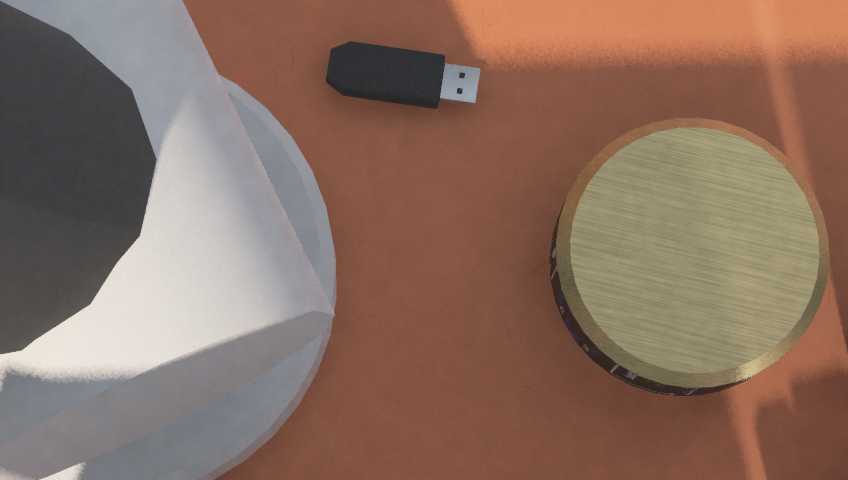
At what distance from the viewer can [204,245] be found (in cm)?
47.4

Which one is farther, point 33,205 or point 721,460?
point 721,460

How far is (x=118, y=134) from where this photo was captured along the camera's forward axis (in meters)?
0.454

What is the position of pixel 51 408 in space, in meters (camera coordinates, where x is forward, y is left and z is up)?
(0.459, 0.084, -0.038)

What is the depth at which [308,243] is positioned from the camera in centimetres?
62.1

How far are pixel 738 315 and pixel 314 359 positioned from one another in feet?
0.428

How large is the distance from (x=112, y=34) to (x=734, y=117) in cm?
25.4

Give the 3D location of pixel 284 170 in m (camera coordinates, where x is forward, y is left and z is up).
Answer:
(0.625, 0.043, 0.021)

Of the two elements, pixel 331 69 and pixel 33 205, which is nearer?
pixel 33 205

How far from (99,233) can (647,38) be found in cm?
27.7

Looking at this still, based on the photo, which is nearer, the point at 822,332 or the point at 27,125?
the point at 27,125

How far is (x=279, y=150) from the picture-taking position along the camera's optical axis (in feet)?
2.055

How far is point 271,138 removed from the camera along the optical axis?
627mm

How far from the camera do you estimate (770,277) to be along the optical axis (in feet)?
2.040

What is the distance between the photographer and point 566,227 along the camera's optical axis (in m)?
0.625

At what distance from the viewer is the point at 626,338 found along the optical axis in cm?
61.8

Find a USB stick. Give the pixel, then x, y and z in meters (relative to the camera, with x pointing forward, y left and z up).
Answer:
[400,76], at (0.657, 0.008, 0.053)

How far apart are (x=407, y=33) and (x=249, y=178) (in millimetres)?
184
